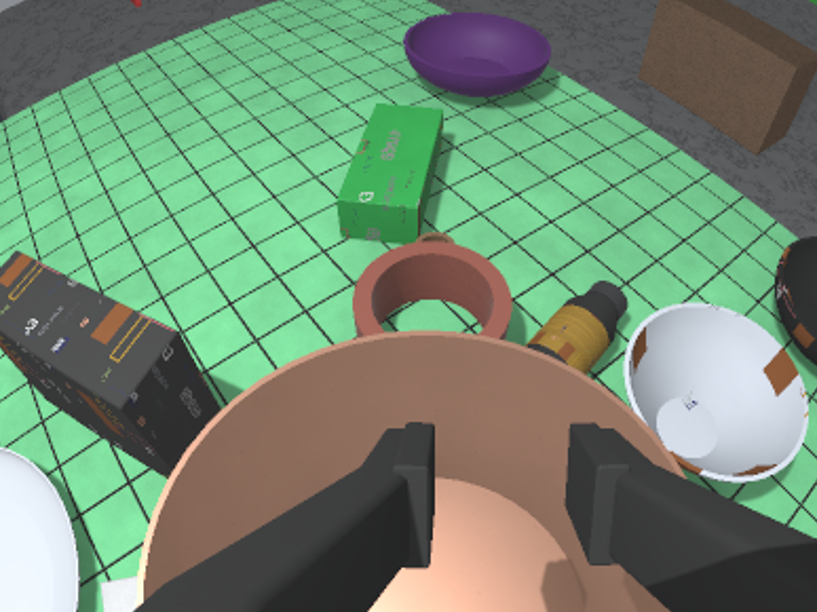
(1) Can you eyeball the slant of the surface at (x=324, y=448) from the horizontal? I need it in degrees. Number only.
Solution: 73
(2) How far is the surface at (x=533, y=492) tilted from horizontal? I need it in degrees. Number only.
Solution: 71
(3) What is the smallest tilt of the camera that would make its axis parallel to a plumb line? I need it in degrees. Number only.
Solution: 38
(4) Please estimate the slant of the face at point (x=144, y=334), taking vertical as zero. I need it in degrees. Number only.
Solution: 90
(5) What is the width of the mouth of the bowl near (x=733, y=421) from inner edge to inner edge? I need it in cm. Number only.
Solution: 11.8
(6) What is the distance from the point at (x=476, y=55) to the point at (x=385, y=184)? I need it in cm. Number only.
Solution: 29.0
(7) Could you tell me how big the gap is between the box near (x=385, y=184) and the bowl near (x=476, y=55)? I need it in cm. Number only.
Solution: 5.3
